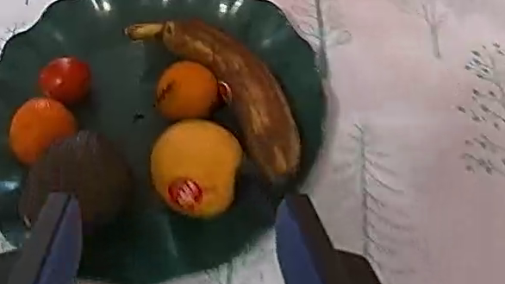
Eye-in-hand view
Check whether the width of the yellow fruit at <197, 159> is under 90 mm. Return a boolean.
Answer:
True
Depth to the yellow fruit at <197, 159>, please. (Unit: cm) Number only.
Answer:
28.7
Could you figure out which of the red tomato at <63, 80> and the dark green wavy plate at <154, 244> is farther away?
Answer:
red tomato
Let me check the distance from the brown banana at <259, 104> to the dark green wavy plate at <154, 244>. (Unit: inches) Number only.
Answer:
4.2
